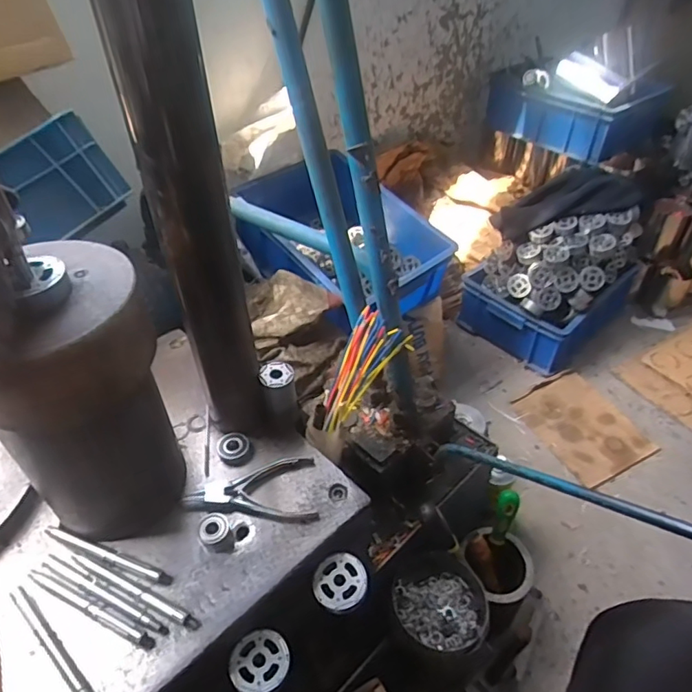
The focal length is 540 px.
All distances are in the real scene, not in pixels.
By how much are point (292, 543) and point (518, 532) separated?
625mm

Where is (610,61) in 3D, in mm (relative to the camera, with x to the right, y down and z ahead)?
(709, -762, 1434)

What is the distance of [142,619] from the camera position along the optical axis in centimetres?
46.0

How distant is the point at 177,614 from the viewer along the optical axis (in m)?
0.460

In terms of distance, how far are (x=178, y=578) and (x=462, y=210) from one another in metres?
1.283

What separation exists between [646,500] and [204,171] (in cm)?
102.5

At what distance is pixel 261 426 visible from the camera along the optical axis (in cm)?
60.6

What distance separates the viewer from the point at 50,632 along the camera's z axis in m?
0.455

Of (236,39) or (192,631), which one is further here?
(236,39)

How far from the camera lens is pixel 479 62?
5.426ft

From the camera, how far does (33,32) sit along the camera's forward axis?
61.3 centimetres

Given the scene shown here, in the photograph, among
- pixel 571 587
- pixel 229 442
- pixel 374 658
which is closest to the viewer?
pixel 229 442

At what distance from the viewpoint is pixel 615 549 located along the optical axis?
37.96 inches

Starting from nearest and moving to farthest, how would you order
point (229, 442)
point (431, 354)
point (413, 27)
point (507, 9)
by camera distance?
point (229, 442) < point (431, 354) < point (413, 27) < point (507, 9)

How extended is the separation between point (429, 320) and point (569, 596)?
582 millimetres

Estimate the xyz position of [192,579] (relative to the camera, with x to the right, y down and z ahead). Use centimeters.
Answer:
(-14.1, 21.4, 49.0)

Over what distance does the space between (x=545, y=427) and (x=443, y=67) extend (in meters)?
1.060

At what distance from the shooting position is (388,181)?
1.550 metres

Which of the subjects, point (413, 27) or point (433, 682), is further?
point (413, 27)

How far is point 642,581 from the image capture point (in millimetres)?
935

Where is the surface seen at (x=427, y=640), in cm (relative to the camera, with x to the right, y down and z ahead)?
(10.4, 37.6, 68.4)

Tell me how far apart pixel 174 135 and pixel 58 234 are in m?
0.357

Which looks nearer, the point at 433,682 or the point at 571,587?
the point at 433,682
